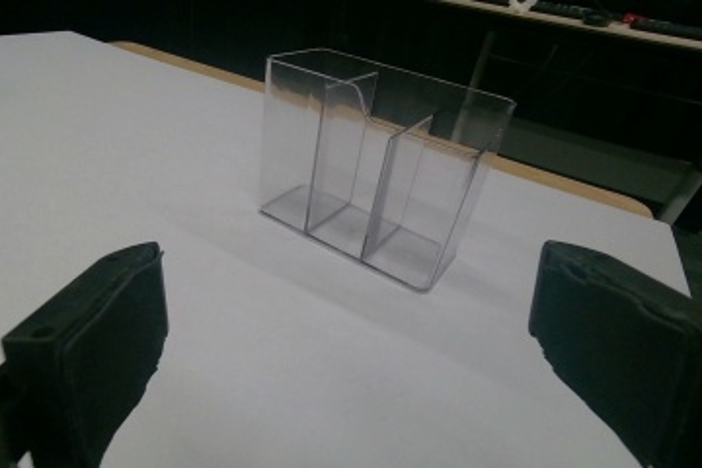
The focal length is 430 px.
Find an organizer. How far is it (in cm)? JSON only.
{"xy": [381, 131], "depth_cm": 21.3}
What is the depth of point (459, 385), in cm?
19.3
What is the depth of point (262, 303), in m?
0.222
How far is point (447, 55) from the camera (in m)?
1.894
